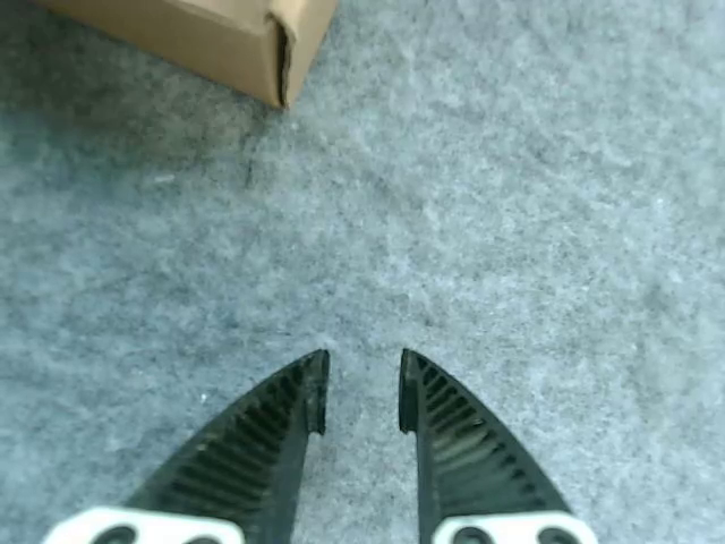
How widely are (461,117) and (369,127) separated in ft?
0.087

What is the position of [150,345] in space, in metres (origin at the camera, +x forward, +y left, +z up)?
(0.127, 0.056, -0.018)

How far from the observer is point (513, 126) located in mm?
147

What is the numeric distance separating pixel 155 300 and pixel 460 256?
0.080m

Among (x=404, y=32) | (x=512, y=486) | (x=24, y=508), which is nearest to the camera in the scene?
(x=512, y=486)

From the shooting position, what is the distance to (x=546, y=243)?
5.70 inches

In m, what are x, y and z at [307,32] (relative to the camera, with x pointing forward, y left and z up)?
(0.112, 0.015, 0.053)

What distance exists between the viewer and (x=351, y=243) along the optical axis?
13.7cm

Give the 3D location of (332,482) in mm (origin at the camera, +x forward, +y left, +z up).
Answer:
(131, 11, -53)

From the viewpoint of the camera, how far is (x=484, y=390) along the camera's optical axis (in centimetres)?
13.9

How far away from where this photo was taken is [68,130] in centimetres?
12.9

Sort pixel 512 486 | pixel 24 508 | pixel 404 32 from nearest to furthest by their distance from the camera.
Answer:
pixel 512 486 < pixel 24 508 < pixel 404 32

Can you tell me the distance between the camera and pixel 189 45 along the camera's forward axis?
0.383 ft

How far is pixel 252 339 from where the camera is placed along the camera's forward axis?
0.428 feet

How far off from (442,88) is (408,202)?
0.034m

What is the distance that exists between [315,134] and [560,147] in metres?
0.070

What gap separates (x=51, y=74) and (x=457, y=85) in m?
0.107

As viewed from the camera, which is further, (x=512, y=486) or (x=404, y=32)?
(x=404, y=32)

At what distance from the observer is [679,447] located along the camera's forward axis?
0.145 metres

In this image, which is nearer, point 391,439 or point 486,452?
point 486,452

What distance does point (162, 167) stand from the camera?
0.132 meters

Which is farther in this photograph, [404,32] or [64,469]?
[404,32]

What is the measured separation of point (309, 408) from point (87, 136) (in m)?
0.089
